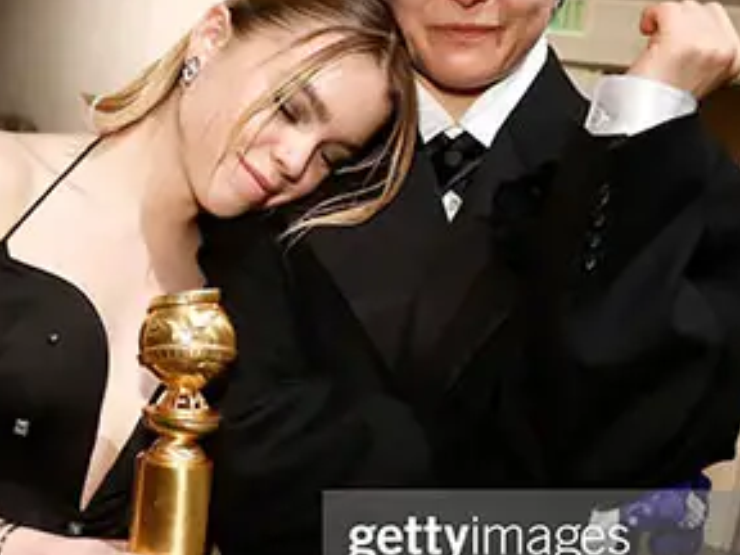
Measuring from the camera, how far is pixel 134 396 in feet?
5.43

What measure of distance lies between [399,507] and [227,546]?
215mm

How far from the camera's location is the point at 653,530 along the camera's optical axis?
1.68 meters

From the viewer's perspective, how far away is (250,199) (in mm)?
1486

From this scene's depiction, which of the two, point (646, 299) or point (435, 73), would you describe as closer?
point (646, 299)

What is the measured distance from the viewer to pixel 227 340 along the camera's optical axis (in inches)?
52.9

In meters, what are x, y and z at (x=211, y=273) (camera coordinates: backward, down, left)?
(-1.65, 0.00, 0.18)

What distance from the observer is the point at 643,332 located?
1.27 metres

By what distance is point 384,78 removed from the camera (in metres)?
1.47

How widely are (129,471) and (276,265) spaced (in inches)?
12.1

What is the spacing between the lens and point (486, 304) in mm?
1427

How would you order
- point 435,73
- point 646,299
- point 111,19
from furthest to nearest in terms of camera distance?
point 111,19
point 435,73
point 646,299

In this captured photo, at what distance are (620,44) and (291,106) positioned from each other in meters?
8.27

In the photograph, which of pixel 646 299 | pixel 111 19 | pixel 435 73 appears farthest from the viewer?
pixel 111 19

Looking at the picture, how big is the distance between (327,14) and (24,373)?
1.71ft

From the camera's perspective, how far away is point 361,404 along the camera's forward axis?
1477 mm

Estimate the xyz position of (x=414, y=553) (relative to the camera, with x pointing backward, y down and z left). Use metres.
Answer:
(-1.46, 0.28, -0.05)

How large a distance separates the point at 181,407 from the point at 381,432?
0.22 metres

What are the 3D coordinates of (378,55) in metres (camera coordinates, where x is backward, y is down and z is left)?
(-1.47, -0.22, -0.01)

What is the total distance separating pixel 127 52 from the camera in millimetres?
12034

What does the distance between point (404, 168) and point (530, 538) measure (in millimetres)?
398

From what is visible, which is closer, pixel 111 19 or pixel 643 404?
pixel 643 404

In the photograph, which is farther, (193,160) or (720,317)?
(193,160)
